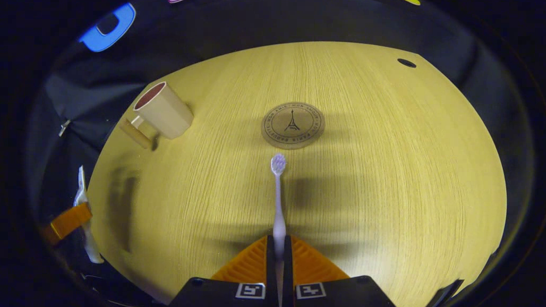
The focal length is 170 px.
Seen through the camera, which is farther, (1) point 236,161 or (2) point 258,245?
(1) point 236,161

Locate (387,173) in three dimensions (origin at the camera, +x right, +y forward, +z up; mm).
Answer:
(136, 168, -25)

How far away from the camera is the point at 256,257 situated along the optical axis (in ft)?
0.314

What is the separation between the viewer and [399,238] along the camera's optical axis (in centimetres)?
12.5

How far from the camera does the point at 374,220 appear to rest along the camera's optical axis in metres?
0.146

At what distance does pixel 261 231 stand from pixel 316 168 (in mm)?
101

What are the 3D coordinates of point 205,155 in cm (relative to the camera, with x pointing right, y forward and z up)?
(-9.9, 23.8, -0.3)

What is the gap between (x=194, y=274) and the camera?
0.477ft

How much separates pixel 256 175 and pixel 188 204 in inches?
4.17

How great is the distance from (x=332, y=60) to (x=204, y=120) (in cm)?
30.8

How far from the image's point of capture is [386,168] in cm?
17.2

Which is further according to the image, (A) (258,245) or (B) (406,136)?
(B) (406,136)

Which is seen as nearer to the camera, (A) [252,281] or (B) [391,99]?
(A) [252,281]

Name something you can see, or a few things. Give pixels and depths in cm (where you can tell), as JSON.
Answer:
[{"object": "coaster", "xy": [293, 125], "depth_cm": 23.1}, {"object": "cup", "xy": [163, 110], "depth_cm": 22.2}, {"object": "white toothbrush", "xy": [278, 196]}, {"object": "toothpaste", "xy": [81, 198]}]

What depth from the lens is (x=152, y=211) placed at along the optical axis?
0.208 meters

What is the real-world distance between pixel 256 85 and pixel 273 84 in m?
0.034

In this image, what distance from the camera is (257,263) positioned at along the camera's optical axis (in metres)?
0.089

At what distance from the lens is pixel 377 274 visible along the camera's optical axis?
0.109 m
